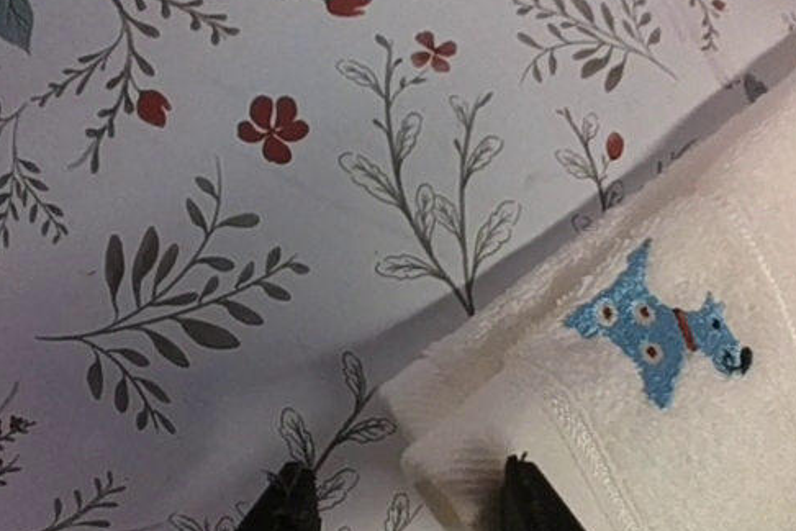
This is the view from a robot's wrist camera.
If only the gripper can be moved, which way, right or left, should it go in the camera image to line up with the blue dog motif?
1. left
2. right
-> 2.
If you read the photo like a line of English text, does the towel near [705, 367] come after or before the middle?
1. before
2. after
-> 2.
